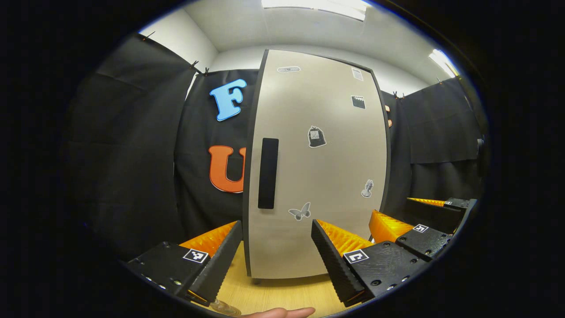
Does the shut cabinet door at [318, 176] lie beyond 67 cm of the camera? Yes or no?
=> no
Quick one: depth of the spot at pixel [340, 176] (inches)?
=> The depth is 12.4 in.
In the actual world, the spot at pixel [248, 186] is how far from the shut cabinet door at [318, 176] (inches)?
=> Looks like 6.2 in.
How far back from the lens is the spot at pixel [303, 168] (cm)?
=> The spot at pixel [303, 168] sits about 30.9 cm away.
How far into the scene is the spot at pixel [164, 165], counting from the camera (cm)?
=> 64.0 cm or so.
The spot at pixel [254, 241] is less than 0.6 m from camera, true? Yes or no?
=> yes
